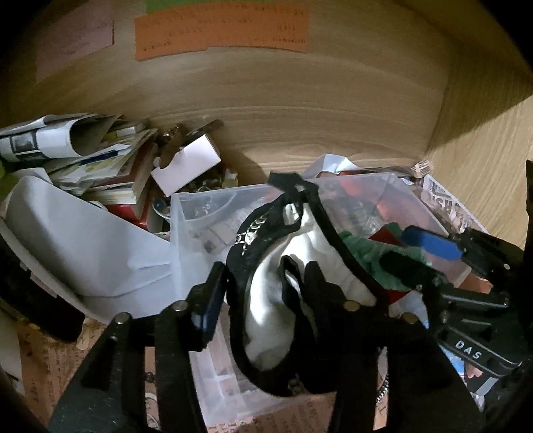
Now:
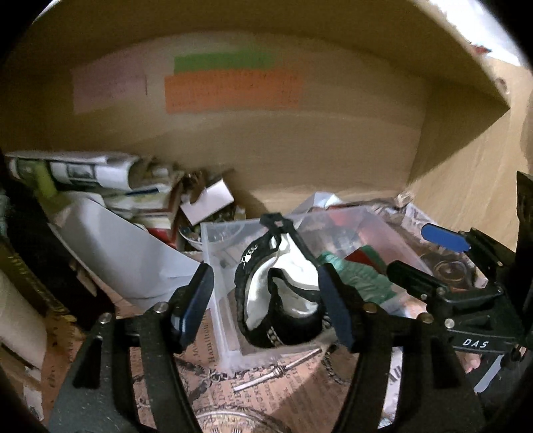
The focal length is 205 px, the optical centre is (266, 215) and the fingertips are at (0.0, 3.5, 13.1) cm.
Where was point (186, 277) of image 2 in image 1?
[162, 267]
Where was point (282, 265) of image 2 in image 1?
[295, 249]
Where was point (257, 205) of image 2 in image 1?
[252, 168]
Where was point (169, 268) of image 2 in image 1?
[139, 256]
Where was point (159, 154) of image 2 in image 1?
[127, 111]
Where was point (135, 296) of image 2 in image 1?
[98, 295]
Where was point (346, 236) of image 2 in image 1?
[364, 210]
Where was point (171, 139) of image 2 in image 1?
[142, 91]
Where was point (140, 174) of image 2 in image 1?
[100, 135]
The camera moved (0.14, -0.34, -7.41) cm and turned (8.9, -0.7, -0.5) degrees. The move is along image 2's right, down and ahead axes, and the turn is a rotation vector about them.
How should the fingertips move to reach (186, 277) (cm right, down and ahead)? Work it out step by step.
In image 1: (162, 267)
Lens distortion: too large to triangulate
Estimated depth ≈ 25.0 cm
Right of the camera ≈ -10.8 cm
Down from the camera ≈ 8.4 cm
From the fingertips = (right, down, depth) − fingertips = (-10.8, 8.4, 25.0) − (0.0, 3.5, 13.1) = (-10.8, 4.9, 11.9) cm
Between the fingers? no
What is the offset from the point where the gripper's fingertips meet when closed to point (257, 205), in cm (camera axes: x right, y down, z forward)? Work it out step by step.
In image 1: (252, 168)
Lens distortion: small
With the camera's turn undone = (252, 168) rotated by (-8.9, 0.7, 0.5) degrees = (255, 201)
Shift in y = 201 − 205 = -4 px, too small to triangulate
Estimated depth ≈ 37.7 cm
Right of the camera = (x − centre x) × depth / focal length = (257 − 266) × 37.7 / 205 = -1.7 cm
Down from the camera = (y − centre y) × depth / focal length = (205 − 215) × 37.7 / 205 = -1.8 cm
From the fingertips = (right, down, depth) − fingertips = (-1.7, -1.8, 37.7) − (0.0, 3.5, 13.1) = (-1.7, -5.3, 24.6) cm
Between the fingers? no
